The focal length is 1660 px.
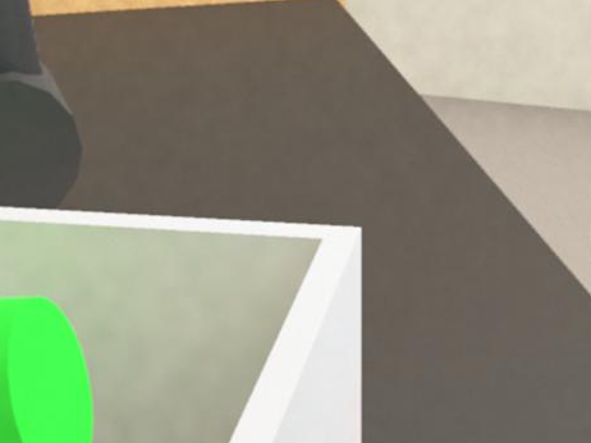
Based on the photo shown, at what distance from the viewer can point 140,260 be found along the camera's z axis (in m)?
0.604

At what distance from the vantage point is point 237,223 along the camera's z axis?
0.601 m

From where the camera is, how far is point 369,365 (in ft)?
2.859

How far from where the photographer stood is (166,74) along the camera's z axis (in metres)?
1.374

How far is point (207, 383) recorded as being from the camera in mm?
617

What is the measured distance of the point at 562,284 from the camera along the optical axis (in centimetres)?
96.4

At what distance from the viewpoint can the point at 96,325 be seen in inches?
24.30
